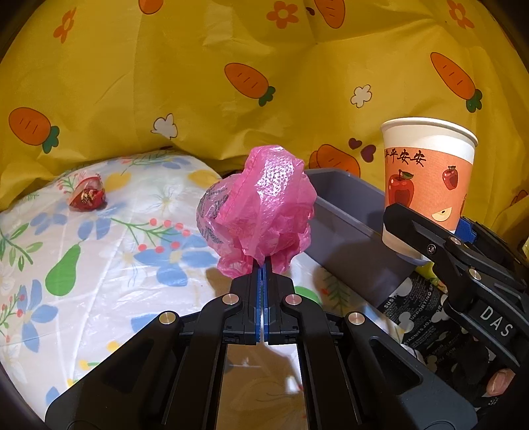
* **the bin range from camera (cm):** 22.0
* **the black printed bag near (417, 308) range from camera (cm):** 33.1
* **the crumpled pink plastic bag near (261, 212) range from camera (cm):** 9.3
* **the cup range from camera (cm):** 8.0
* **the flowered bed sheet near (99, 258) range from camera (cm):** 19.1
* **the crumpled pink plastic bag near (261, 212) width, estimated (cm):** 6.6
